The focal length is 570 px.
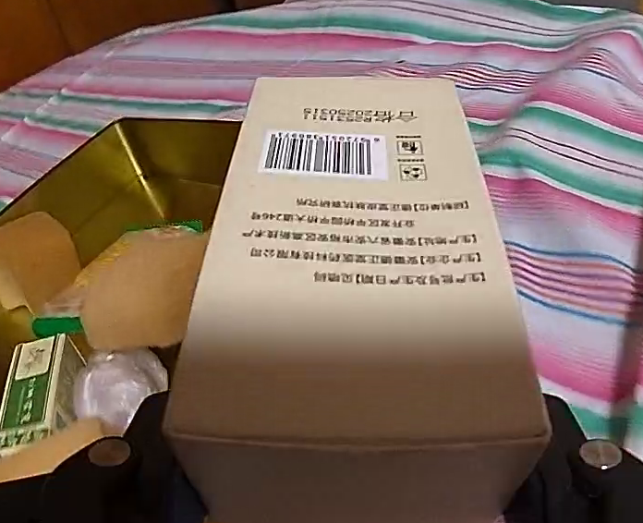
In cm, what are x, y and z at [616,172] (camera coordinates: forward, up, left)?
(27.4, 4.5, -15.9)

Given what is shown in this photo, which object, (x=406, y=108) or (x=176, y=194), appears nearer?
(x=406, y=108)

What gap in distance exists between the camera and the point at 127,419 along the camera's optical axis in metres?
0.208

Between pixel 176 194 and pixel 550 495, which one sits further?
pixel 176 194

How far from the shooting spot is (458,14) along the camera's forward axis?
0.438 metres

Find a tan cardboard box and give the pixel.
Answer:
(357, 286)

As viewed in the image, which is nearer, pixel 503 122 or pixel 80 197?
pixel 503 122

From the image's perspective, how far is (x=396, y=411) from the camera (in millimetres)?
69

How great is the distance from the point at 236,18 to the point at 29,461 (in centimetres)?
52.0

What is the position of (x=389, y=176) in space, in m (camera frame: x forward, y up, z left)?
(0.102, 0.015, -0.012)

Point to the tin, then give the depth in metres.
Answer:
(144, 166), 0.413 metres

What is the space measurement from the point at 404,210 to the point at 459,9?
1.350ft

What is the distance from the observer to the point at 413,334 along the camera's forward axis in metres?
0.077

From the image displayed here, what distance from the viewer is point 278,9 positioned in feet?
1.755

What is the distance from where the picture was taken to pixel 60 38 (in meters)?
0.857

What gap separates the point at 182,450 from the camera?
0.232 feet

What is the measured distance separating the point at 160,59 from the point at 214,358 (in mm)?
597

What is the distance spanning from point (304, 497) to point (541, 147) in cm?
26.7

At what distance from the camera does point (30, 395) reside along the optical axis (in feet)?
0.745
